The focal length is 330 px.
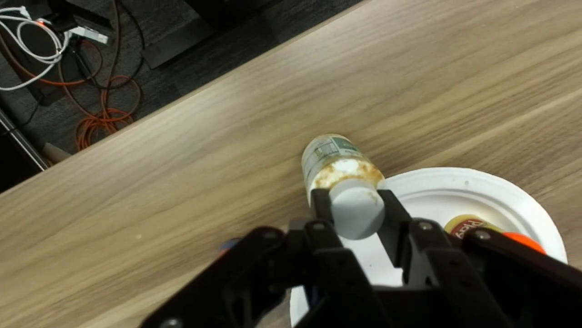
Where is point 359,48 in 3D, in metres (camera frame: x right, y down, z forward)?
(0.047, -0.081, 0.232)

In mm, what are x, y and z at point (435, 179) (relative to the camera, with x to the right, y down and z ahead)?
(101, 9, 237)

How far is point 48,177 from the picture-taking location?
24.4 centimetres

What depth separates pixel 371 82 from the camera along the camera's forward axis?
0.781 ft

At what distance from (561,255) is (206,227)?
27.3cm

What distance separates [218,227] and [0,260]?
16.9 centimetres

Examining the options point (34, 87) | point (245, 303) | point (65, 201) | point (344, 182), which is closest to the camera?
point (245, 303)

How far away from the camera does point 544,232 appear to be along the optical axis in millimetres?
249

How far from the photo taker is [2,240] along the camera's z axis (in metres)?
0.252

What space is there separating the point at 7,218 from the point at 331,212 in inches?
9.91

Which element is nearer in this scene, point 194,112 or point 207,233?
point 194,112

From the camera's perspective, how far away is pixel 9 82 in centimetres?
125.4

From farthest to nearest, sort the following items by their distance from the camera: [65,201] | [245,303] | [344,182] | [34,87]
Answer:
[34,87] > [65,201] > [344,182] > [245,303]

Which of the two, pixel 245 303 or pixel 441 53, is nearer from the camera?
pixel 245 303

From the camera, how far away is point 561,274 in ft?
0.324

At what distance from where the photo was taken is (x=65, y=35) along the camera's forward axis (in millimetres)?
1213

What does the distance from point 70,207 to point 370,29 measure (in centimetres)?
25.3

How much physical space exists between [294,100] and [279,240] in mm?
142

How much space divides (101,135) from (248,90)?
4.274 feet

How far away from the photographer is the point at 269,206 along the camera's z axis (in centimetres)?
25.6

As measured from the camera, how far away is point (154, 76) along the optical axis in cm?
127.0

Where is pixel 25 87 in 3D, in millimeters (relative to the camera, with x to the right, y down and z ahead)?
(-1010, -298, 1261)

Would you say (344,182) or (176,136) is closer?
(344,182)
